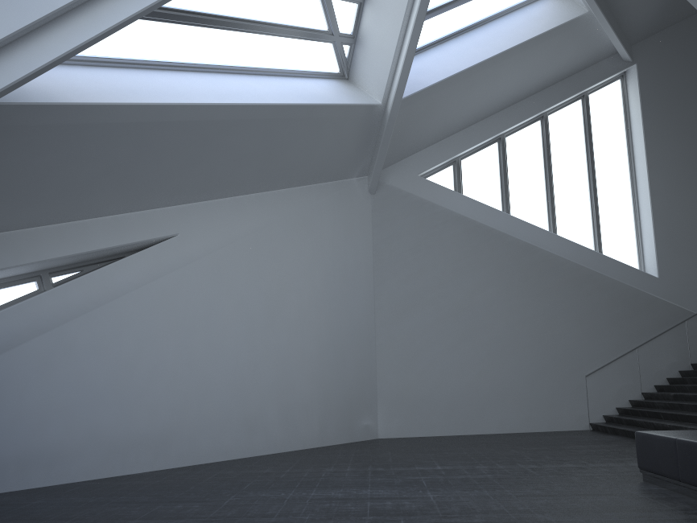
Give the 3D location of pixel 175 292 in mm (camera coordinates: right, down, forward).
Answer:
(-2729, 489, 11281)

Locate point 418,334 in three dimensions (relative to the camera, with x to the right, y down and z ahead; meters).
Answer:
(1.62, 1.67, 16.44)

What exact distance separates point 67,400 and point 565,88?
14556mm

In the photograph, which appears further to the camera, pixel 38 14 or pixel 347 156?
pixel 347 156

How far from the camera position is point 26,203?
9.32m

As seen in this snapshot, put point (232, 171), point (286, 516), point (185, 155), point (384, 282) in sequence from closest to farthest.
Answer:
point (286, 516) → point (185, 155) → point (232, 171) → point (384, 282)

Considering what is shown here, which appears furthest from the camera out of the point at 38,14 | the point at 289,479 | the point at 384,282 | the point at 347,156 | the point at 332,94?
the point at 384,282

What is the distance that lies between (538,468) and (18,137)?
7.97m

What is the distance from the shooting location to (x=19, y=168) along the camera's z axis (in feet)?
29.1

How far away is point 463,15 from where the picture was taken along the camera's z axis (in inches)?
638

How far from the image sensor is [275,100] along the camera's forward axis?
12221 millimetres

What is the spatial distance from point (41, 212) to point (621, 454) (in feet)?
31.1

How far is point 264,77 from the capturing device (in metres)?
12.9

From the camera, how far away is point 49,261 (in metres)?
9.79

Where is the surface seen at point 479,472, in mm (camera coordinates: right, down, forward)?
(1737, 2805, 9523)

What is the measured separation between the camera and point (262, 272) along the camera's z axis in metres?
13.1

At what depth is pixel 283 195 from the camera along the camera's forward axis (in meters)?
14.1

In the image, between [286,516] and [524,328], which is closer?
[286,516]

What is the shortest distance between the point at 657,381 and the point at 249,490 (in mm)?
12892

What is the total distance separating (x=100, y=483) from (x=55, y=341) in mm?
1934

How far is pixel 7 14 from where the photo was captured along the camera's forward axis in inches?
292

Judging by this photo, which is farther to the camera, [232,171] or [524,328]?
[524,328]

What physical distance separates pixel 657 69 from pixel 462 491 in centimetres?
1559
